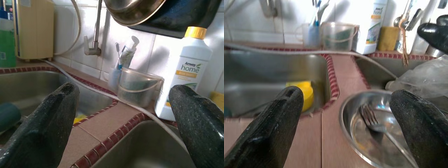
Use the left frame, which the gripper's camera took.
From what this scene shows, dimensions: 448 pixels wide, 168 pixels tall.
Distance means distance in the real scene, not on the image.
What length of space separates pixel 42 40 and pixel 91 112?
1.356ft

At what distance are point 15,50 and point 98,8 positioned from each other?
0.392 m

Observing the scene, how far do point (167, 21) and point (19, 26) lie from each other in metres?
0.553

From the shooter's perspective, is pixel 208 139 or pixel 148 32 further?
pixel 148 32

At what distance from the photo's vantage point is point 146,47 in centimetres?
46.3

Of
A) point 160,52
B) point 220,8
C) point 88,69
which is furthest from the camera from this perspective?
point 88,69

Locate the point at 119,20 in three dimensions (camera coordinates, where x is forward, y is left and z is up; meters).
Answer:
(0.456, -0.024, 0.203)

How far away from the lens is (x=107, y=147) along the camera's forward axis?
0.252 meters

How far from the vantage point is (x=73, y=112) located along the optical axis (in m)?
0.090

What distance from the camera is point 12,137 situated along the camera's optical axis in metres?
0.054

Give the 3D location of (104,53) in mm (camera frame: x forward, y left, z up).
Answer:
(565, 30, 117)

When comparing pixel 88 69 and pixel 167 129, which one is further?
pixel 88 69

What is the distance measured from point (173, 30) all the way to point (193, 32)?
71 millimetres

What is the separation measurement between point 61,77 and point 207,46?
0.520 metres

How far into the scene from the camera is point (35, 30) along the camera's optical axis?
2.015 feet

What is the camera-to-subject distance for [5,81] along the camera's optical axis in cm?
52.0

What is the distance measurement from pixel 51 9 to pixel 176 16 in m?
0.561

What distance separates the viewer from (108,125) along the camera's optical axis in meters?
0.307

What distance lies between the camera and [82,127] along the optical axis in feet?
0.942

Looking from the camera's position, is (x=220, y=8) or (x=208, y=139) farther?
(x=220, y=8)

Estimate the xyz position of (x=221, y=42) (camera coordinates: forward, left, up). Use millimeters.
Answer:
(350, -273, 100)

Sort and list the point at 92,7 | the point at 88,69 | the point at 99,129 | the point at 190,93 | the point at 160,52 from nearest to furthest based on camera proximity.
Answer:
the point at 190,93 < the point at 99,129 < the point at 160,52 < the point at 92,7 < the point at 88,69

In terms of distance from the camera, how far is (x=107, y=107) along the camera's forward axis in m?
0.382
